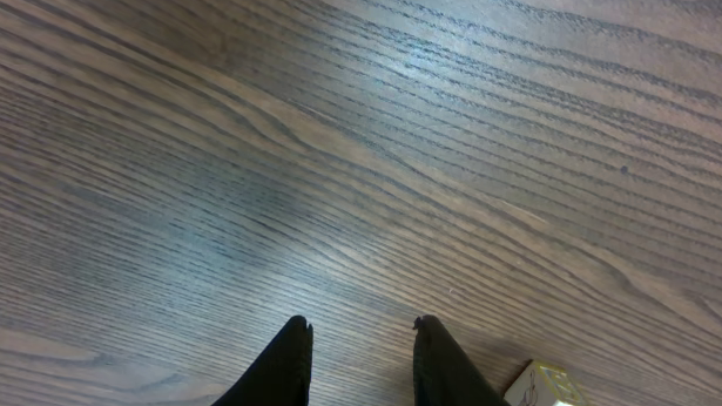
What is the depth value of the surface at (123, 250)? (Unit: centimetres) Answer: Close to 17.6 centimetres.
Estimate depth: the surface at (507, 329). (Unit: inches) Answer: 8.6 inches or so.
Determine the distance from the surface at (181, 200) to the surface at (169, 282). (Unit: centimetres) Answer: I'd say 4.5 centimetres.
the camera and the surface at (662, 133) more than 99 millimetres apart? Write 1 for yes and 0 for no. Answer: 1
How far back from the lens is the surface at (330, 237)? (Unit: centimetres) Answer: Close to 18.4 centimetres.
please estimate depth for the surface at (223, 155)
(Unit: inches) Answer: It's roughly 6.4 inches from the lens.
